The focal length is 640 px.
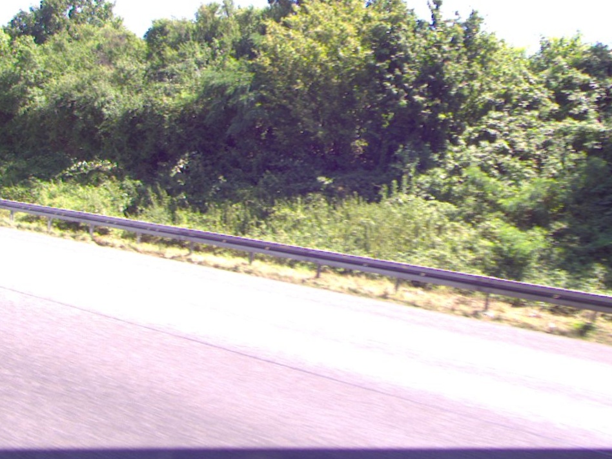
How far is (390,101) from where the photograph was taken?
2017cm

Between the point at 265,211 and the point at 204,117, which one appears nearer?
the point at 265,211

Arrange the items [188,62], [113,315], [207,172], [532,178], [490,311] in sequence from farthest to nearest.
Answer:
[188,62] > [207,172] > [532,178] > [490,311] > [113,315]

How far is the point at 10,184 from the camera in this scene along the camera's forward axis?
1037 inches

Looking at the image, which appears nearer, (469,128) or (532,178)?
(532,178)

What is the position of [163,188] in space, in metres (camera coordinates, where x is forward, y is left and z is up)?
(22.52, 5.01, 1.40)

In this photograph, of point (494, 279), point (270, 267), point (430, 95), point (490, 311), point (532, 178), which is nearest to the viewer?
point (490, 311)

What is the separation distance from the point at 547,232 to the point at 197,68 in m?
17.2

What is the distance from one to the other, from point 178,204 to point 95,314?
13685 mm

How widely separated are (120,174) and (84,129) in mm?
4345

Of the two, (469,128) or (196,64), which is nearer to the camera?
(469,128)

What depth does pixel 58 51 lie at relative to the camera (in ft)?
118

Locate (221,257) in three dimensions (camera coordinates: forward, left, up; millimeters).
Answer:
(17286, 2271, -733)

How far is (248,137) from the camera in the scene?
2407 cm

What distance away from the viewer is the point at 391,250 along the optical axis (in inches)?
634

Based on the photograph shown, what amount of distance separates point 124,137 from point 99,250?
10442mm

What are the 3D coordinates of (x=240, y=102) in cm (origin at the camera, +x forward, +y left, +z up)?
(2157, 220, 412)

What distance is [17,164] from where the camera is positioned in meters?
26.8

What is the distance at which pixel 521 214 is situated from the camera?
682 inches

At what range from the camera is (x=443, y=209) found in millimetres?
17760

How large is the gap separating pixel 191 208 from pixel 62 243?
492 cm

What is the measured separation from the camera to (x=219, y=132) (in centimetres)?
2414

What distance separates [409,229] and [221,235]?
195 inches
